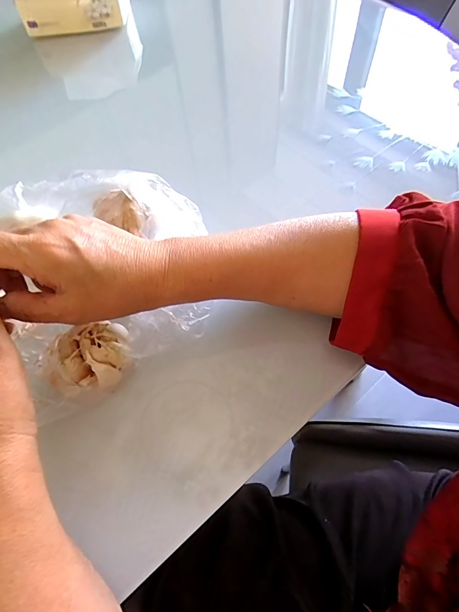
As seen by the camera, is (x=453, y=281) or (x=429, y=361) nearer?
(x=453, y=281)

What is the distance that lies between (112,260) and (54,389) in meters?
0.119

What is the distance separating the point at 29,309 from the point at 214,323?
0.133 metres

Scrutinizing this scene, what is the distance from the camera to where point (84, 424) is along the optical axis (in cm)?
25.4

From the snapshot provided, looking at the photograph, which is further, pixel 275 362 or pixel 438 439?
pixel 438 439

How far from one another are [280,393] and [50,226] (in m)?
0.196

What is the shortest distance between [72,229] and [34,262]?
0.031m

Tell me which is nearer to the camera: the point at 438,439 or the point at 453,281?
the point at 453,281

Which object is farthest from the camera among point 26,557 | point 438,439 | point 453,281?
point 438,439

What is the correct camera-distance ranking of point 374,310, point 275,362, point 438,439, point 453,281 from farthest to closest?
point 438,439 → point 275,362 → point 374,310 → point 453,281

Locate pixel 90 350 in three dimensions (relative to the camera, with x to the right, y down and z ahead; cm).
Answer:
(-10.2, 3.5, 25.1)

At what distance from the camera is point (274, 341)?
10.96 inches

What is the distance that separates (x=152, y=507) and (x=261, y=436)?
0.297 ft

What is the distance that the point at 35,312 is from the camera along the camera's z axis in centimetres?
22.6

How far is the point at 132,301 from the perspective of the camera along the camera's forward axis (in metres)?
0.235

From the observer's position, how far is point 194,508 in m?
0.227

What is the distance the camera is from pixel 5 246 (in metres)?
0.207

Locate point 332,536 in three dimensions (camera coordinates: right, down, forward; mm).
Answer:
(97, 221, 308)

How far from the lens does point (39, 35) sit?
54.0cm

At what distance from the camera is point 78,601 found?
0.567 ft

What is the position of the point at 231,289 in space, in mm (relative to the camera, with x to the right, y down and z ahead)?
(1, -9, 247)

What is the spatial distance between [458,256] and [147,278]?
196 millimetres

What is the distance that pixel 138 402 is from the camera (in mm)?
261
